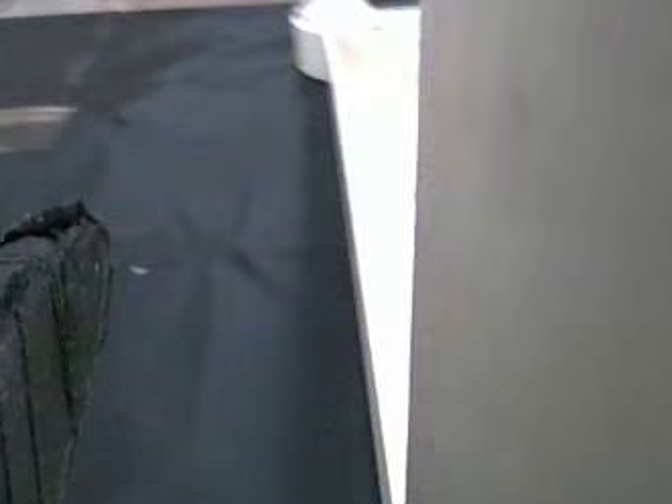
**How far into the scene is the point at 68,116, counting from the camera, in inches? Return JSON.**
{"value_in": 19.9}

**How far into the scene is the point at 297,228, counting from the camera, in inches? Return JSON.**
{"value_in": 15.7}

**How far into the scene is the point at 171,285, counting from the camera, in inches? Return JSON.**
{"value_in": 14.4}

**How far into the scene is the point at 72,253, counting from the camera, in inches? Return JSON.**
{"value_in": 3.6}

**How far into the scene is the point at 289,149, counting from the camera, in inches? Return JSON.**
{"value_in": 18.2}

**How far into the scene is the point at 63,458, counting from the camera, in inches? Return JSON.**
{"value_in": 3.3}

